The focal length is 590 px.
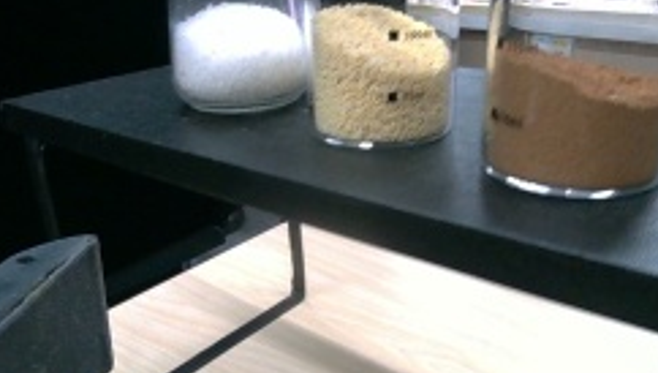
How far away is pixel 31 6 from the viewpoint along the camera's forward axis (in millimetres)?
899

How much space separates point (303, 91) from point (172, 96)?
0.07m

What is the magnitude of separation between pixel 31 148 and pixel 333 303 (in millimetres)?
287

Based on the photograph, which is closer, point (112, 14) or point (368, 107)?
point (368, 107)

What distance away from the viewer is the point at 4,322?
6.7 cm

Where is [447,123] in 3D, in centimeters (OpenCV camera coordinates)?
(4.7, -2.4, 23.5)

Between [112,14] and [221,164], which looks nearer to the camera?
[221,164]

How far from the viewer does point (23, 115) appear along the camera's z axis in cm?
30.9

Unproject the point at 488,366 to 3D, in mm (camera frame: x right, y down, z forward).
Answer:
(119, 134, 434)

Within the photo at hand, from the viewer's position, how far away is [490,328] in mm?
477

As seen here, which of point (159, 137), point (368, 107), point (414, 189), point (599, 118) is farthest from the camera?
point (159, 137)

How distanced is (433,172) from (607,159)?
0.05 m

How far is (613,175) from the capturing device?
0.17 metres

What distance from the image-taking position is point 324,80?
0.22m

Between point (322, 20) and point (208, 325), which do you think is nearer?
point (322, 20)

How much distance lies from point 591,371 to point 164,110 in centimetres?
34.8

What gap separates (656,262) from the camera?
13.8 cm

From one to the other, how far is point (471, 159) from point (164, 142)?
0.400 feet

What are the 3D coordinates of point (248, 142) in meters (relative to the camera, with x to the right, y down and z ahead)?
(-0.032, -0.017, 0.237)

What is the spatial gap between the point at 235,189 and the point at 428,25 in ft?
0.29

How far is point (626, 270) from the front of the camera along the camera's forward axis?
136 millimetres

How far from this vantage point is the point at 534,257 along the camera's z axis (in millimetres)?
150

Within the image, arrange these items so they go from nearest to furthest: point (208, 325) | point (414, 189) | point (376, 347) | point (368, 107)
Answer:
point (414, 189)
point (368, 107)
point (376, 347)
point (208, 325)
